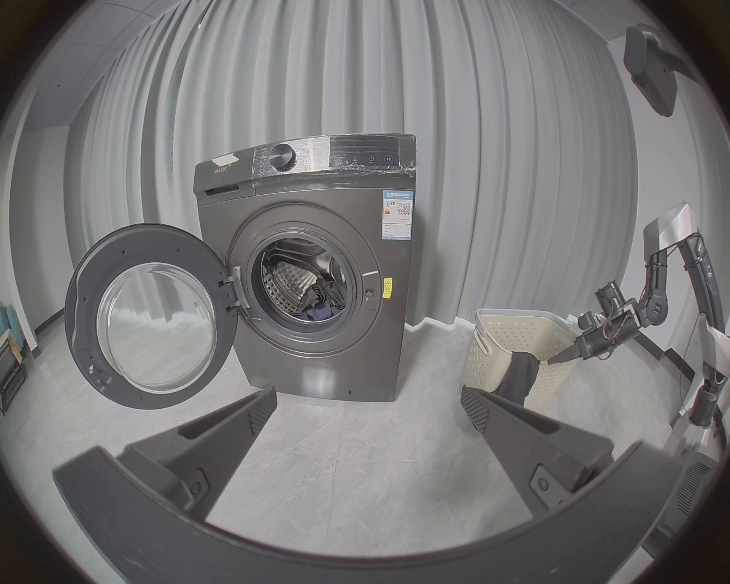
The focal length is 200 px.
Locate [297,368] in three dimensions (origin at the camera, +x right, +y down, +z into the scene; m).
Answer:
(-0.232, 0.271, 0.635)

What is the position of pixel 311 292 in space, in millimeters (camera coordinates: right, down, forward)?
(-190, 5, 695)

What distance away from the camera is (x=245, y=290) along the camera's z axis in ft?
1.75

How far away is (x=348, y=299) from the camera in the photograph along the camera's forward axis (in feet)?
1.70

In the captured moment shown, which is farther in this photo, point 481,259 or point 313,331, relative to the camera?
point 481,259

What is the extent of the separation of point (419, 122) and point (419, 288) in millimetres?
848

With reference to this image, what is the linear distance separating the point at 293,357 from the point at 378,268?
1.337 feet

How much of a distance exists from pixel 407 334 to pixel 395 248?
0.77 meters

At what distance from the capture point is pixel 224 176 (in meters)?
0.39

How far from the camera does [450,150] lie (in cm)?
82.8

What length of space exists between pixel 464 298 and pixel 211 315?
1.25 metres

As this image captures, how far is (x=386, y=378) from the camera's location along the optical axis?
2.050ft

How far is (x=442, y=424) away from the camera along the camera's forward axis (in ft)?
1.95

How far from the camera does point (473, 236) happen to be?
1.00 m

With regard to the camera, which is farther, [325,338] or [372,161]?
[325,338]

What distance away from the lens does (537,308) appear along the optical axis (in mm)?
1141

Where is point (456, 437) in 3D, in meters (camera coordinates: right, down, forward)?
(0.312, 0.503, 0.538)

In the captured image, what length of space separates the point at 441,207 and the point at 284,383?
3.643ft

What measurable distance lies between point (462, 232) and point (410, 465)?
3.433 feet

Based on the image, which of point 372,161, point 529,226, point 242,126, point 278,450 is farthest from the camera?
point 529,226

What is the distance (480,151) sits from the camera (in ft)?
2.62

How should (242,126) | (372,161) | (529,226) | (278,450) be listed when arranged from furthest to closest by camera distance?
(529,226) > (242,126) > (278,450) > (372,161)

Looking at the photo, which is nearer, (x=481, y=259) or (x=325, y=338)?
(x=325, y=338)
